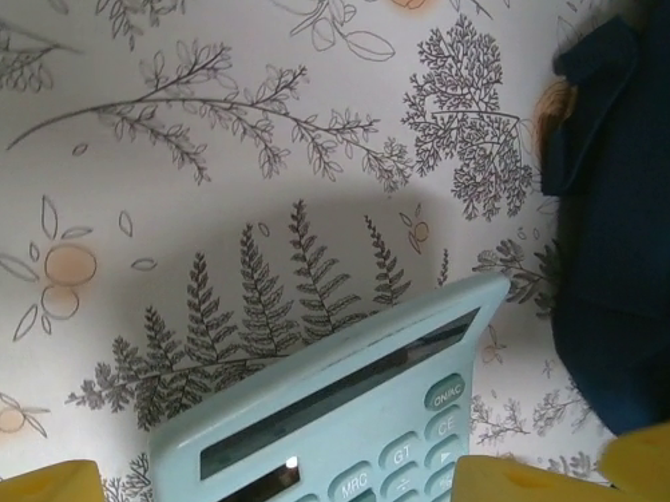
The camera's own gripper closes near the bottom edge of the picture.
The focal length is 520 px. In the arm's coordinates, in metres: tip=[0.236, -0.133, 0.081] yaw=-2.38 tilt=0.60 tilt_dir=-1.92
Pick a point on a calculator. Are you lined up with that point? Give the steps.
Calculator: pixel (345, 477)
Going straight down, the gripper lands at: (215, 424)
Offset right in the picture ≈ 0.052 m
Offset up in the picture ≈ -0.040 m
Picture right, in the arm's axes = (cos(yaw), sin(yaw)) = (cos(-2.38), sin(-2.38)) = (-0.724, -0.690)
Picture up, in the arm's axes = (-sin(yaw), cos(yaw)) = (0.690, -0.724)
Move = offset right · picture right + offset up · picture up = 0.052 · (-0.724, -0.690) + (-0.040) · (0.690, -0.724) = (-0.065, -0.007) m
Goal = tip + move = (0.236, -0.133) + (-0.065, -0.007) = (0.171, -0.140) m
Distance to move = √((-0.065)² + (-0.007)²) = 0.065 m
Lined up (within 0.02 m)? 0.065 ≥ 0.02, so no
